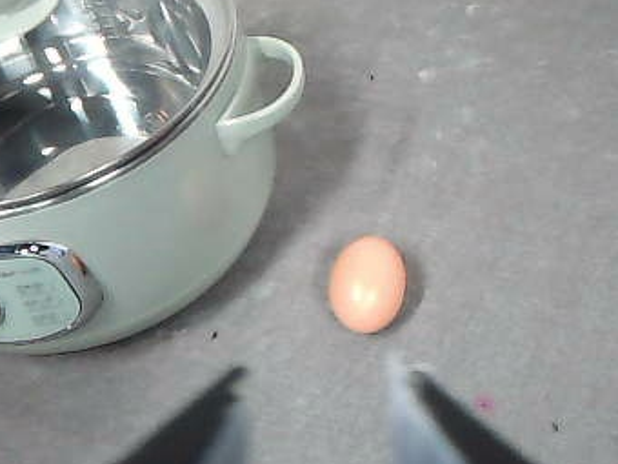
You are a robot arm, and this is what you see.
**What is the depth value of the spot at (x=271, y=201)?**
It's 21.1 inches away.

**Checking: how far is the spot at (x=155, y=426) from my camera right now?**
About 17.6 inches from the camera.

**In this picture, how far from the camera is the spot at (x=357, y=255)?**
It's 18.0 inches away.

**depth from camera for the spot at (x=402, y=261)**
I'd say 18.3 inches.

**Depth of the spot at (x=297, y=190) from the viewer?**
21.2 inches or so.

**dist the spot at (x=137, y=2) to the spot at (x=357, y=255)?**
Around 8.1 inches, point to point.

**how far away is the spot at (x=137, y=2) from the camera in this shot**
About 19.6 inches from the camera.

